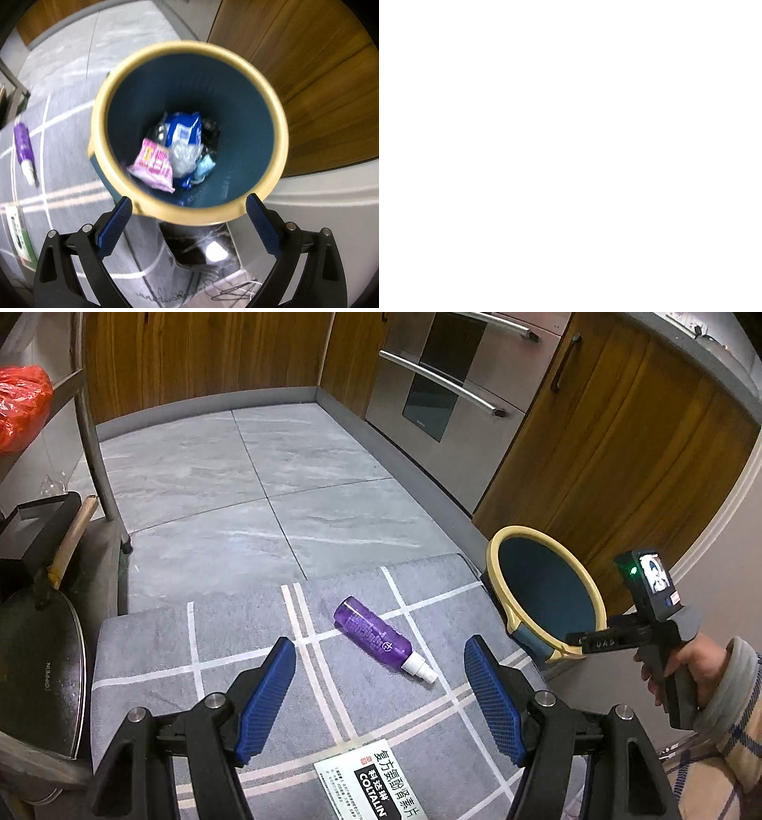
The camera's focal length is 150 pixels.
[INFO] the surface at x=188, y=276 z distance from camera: 21.4 centimetres.
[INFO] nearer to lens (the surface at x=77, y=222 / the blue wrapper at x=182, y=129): The surface at x=77, y=222.
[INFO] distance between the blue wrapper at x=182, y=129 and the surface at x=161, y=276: 29.0 centimetres.
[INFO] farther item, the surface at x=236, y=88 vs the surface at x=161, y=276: The surface at x=236, y=88.
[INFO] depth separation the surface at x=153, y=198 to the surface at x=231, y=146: 16.9 centimetres.
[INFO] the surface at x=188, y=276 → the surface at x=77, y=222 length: 22.0 centimetres.
